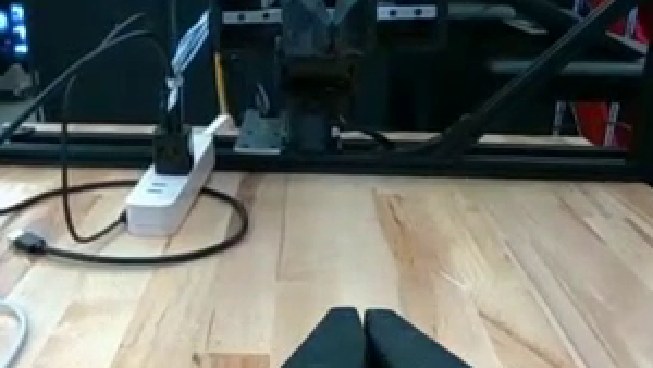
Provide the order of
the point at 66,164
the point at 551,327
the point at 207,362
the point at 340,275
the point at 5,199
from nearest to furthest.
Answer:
the point at 207,362 → the point at 551,327 → the point at 340,275 → the point at 5,199 → the point at 66,164

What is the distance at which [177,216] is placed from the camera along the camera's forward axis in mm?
595

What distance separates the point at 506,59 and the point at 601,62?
0.14 m

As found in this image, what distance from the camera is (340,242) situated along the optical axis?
58.7 centimetres

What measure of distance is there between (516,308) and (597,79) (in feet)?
1.98

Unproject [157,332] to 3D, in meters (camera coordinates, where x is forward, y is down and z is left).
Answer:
(0.443, 0.095, 0.108)

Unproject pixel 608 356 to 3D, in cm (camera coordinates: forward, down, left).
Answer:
(43.9, 10.7, -17.4)

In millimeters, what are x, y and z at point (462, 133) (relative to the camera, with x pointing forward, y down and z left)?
(755, -52, -142)

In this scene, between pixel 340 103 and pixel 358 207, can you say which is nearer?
pixel 358 207

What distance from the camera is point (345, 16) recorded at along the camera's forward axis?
0.53 meters

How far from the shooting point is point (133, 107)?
2.65 m

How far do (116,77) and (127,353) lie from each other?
2.35 metres

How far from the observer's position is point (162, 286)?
1.646 ft

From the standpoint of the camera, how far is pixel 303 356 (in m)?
0.09

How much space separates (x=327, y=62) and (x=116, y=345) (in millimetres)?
387

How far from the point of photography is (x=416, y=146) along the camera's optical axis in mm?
777

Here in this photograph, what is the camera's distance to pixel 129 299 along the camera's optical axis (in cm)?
48.2

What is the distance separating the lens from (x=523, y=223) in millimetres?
647

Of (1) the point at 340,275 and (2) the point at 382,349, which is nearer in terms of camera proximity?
(2) the point at 382,349

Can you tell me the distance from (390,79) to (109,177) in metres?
0.57

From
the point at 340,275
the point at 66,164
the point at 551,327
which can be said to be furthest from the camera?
the point at 66,164

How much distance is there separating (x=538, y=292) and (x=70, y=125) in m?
0.60

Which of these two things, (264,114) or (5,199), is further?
(264,114)
